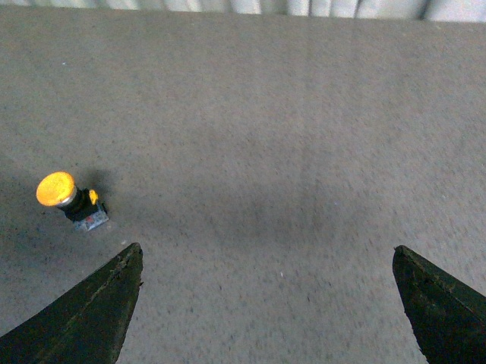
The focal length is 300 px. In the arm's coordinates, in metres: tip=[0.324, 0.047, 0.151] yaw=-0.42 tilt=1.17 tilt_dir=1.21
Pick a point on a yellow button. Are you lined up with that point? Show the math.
Yellow button: at (56, 187)
Going straight down, the gripper lands at: (280, 350)
Offset right in the picture ~ -0.213 m
Offset up in the picture ~ 0.133 m
Picture right, in the arm's axes = (cos(yaw), sin(yaw)) = (cos(-0.42), sin(-0.42)) = (0.913, -0.408)
Picture up, in the arm's axes = (-sin(yaw), cos(yaw)) = (0.408, 0.913)
Move = offset right * picture right + offset up * picture up = -0.213 * (0.913, -0.408) + 0.133 * (0.408, 0.913) = (-0.140, 0.208) m
Target = tip + move = (0.324, 0.047) + (-0.140, 0.208) = (0.184, 0.255) m
Distance to move = sqrt((-0.140)**2 + 0.208**2) = 0.251 m
Lined up (within 0.02 m)? 0.251 >= 0.02, so no
